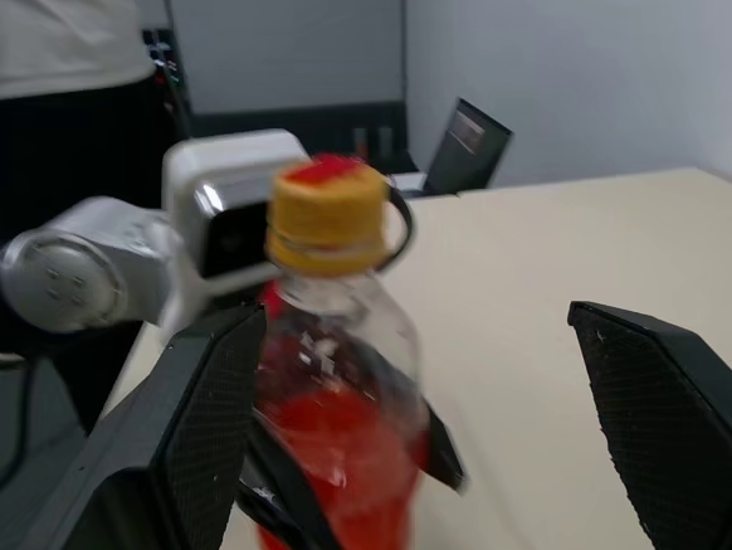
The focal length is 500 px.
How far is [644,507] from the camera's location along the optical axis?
0.258 ft

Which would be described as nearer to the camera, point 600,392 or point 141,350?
point 600,392

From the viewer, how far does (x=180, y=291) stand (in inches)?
6.66

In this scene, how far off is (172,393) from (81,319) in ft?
0.741

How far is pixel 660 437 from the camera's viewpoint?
7.4 cm

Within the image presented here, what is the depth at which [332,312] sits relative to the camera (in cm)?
12.9

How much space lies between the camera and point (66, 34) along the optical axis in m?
0.755

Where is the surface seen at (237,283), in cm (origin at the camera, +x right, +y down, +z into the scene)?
(-4.4, 0.3, 16.8)

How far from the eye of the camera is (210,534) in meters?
0.070

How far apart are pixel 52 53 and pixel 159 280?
2.386 ft

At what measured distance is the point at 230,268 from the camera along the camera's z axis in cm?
16.1

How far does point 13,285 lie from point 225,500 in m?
0.226

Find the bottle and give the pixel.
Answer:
(331,345)

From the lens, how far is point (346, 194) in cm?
10.6

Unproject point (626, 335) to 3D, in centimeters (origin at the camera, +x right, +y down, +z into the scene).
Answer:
(4.4, 1.0, 8.3)

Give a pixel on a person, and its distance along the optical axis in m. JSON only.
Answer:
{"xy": [59, 30], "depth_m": 0.749}

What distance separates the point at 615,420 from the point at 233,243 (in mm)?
113

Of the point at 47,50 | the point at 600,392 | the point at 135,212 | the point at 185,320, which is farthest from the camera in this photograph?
the point at 47,50

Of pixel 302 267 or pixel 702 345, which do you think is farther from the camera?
pixel 302 267
